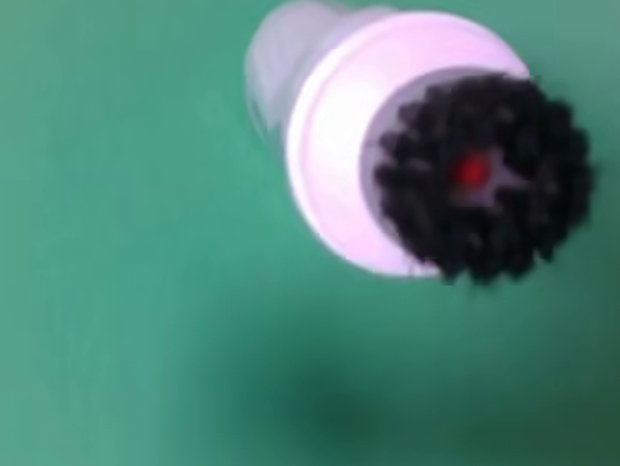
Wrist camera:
Question: Which lies at the greater depth: the surface at <617, 425> or the surface at <394, 109>? Reply in plain English.
Answer: The surface at <617, 425> sits farther back.

Question: Which lies at the greater depth: the surface at <414, 145> or the surface at <95, 146>? Reply in plain English.
Answer: The surface at <95, 146> sits farther back.

Question: the depth at the surface at <299, 271>? Reply in plain English.
Answer: It's roughly 29 cm from the lens.

Question: Guess how far the surface at <117, 63> is from the lens. Reply in plain English.
Answer: Approximately 27 cm.

